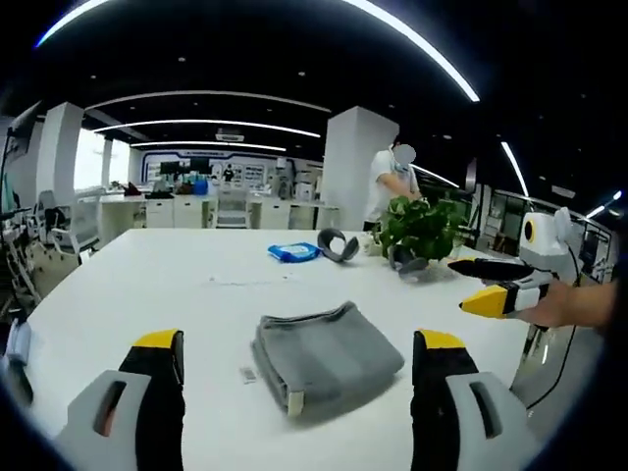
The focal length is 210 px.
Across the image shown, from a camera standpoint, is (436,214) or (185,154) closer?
(436,214)

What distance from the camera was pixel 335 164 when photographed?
12.394 feet

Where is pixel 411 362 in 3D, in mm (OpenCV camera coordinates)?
(177, 208, 271)

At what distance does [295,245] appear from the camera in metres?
0.798

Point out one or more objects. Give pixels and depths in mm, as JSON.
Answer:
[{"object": "white tabletop", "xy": [147, 294], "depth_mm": 357}, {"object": "grey towel", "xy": [324, 358], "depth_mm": 247}]

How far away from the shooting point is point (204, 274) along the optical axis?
51.4 cm

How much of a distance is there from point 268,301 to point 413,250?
1.818ft

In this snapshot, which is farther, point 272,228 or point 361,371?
point 272,228

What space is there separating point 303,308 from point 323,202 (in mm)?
3409

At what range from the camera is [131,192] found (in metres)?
2.516

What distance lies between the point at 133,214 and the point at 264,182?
376.9 centimetres

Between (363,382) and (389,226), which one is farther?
(389,226)

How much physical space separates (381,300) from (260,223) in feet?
8.074

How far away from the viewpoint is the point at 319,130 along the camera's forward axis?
5.202 meters

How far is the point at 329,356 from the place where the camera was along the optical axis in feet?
0.824

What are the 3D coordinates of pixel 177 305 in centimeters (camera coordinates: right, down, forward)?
(-26.7, 13.8, 35.4)

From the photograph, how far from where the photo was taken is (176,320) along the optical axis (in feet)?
1.020

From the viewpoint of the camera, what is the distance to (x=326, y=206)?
10.584 feet
